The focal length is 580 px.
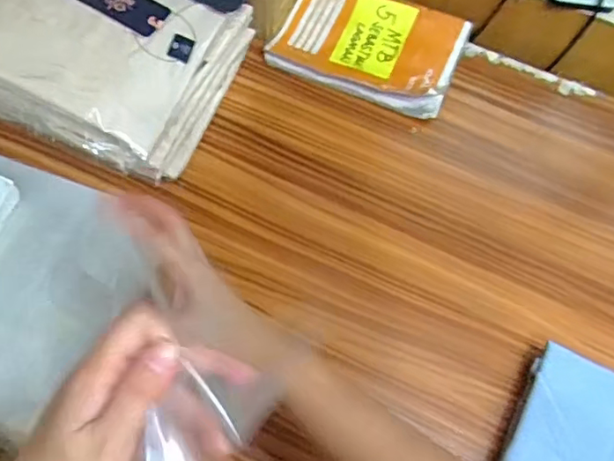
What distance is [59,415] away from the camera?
25.6 cm

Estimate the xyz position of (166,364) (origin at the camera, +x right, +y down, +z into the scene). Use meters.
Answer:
(-0.067, 0.063, 0.268)

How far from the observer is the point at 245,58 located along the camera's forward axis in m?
0.66

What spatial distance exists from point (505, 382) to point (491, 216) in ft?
0.56

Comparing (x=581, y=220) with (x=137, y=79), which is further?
(x=581, y=220)

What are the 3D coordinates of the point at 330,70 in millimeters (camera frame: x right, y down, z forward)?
(27, -183, 664)

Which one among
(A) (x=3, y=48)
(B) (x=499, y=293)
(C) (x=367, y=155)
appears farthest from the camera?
(C) (x=367, y=155)

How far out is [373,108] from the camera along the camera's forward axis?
0.65 m

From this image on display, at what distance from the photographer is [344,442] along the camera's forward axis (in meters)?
0.35

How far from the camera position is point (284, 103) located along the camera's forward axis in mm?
649

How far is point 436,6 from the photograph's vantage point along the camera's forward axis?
2.314ft

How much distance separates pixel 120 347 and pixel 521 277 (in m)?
0.43

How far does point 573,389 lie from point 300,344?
0.26 m

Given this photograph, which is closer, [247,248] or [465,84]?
[247,248]

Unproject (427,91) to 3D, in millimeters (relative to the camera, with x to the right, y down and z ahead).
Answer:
(129, -150, 628)

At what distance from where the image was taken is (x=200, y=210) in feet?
1.91

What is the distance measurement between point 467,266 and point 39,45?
45.5 cm

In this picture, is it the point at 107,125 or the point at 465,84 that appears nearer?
the point at 107,125

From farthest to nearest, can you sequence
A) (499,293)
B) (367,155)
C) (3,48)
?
(367,155), (499,293), (3,48)

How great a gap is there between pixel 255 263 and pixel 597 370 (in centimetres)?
31.8

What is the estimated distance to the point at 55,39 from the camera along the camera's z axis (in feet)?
1.69

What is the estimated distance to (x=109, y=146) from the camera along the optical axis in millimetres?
513

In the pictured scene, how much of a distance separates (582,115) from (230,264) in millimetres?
426
